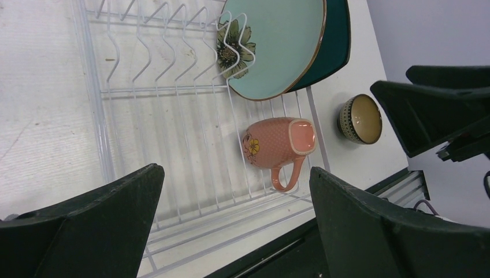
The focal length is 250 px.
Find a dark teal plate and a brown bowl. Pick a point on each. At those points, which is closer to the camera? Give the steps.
Dark teal plate: at (334, 52), depth ≈ 33.5 cm
Brown bowl: at (359, 124), depth ≈ 55.9 cm
Compare the depths: 33.5 < 55.9
Answer: dark teal plate
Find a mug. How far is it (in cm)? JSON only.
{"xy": [279, 138], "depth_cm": 34.1}
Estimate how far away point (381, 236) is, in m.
0.071
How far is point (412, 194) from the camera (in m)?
0.717
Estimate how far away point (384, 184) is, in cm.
65.8
